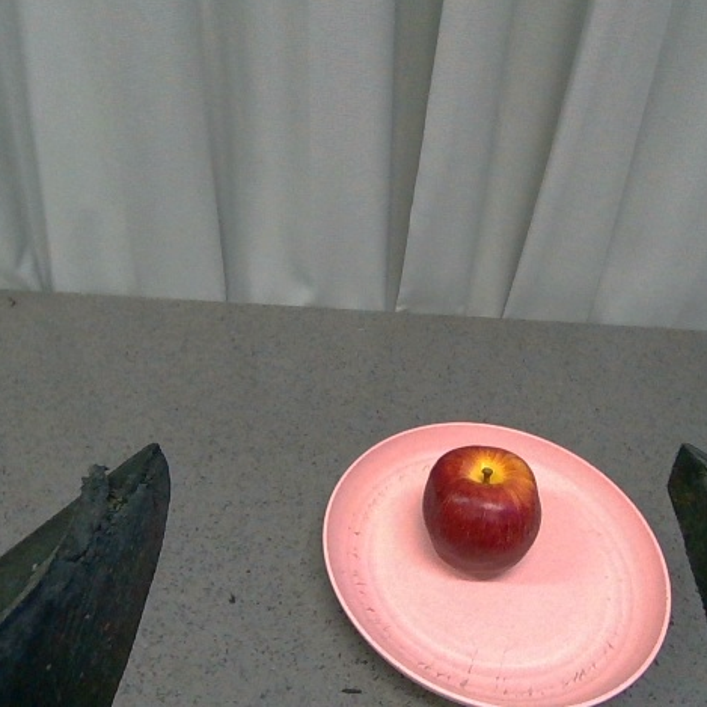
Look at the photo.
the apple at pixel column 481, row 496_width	7.3 centimeters
